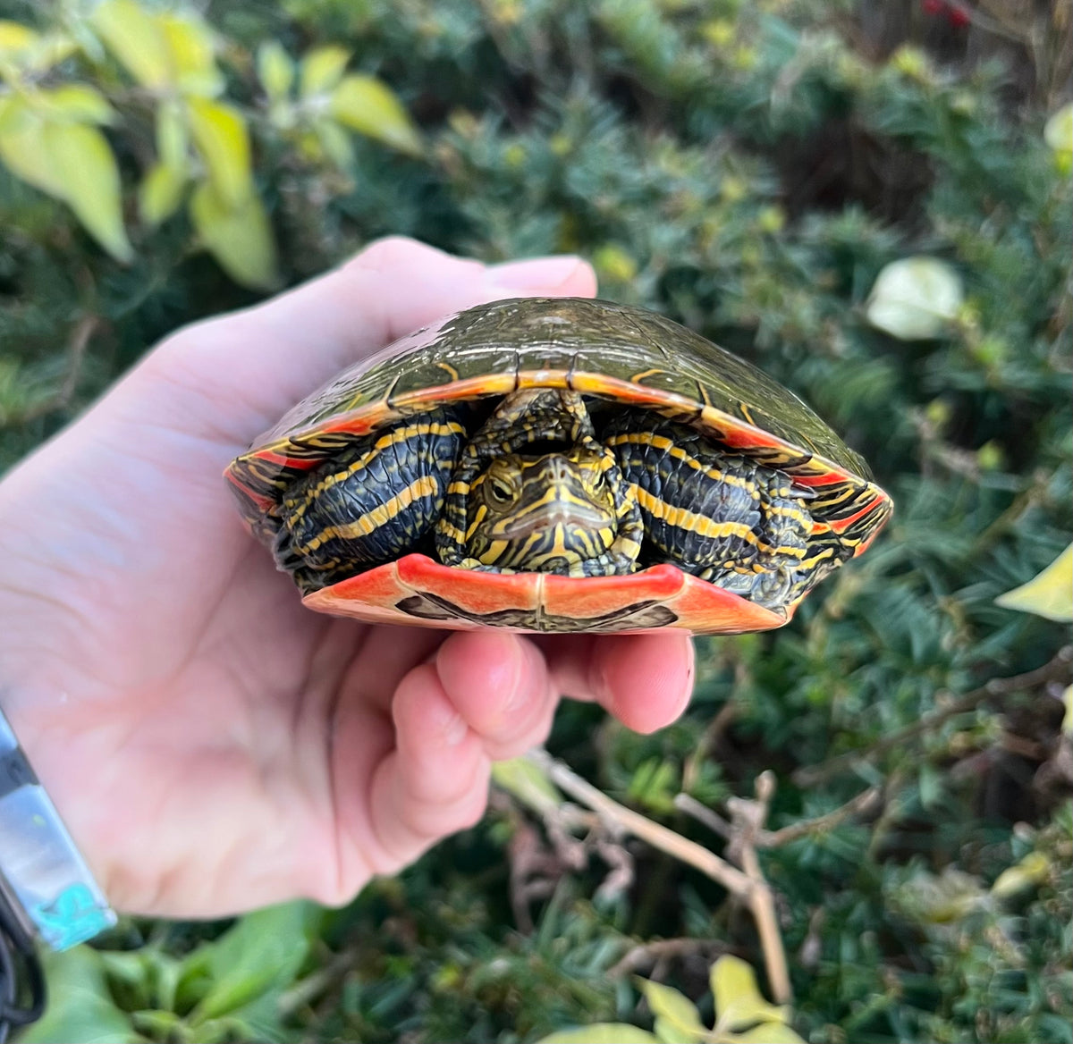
If I'm looking through this camera, how far away is the turtle at [558, 480]? Use millimetres. Answer in a sentence.
The z-distance from the camera to the turtle at [558, 480] is 172mm.
In this picture, how far from the camera is the turtle shell? Use millimetres. Answer in a sentence.
From the lens, the turtle shell is about 162mm away.
